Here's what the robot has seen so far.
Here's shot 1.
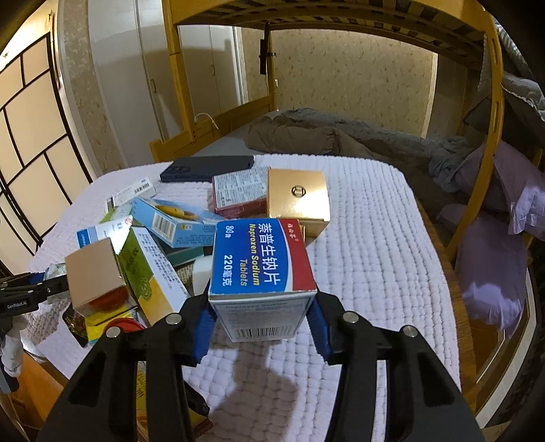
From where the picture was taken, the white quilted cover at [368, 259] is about 19.7 cm away.
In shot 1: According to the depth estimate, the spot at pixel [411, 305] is 15.3 cm from the camera.
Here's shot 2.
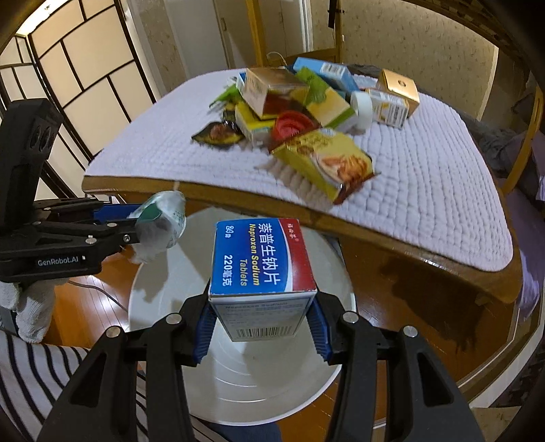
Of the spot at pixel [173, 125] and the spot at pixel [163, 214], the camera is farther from the spot at pixel [173, 125].
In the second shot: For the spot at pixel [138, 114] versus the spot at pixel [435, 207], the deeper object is the spot at pixel [138, 114].
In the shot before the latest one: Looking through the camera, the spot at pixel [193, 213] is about 19.6 cm away.
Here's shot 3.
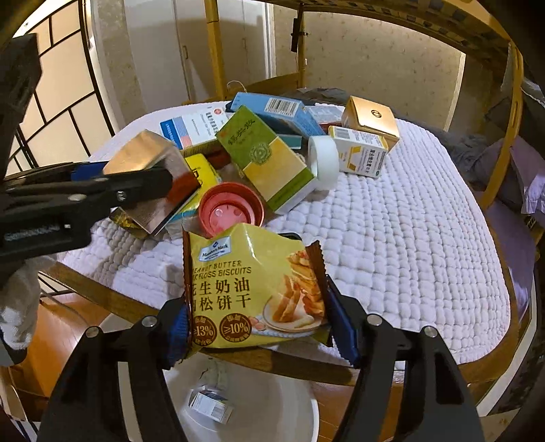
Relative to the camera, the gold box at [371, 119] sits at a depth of 19.0 cm.
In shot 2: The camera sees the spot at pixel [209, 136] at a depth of 24.1 cm.
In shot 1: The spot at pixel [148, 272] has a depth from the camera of 14.2 cm.
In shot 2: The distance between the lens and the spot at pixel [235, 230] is 10.4 cm.
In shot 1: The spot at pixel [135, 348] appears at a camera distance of 5.8 cm.
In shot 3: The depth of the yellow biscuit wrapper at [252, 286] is 8.7 cm.
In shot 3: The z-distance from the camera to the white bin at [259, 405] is 27.8 cm.
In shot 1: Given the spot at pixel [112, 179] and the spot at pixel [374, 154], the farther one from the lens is the spot at pixel [374, 154].
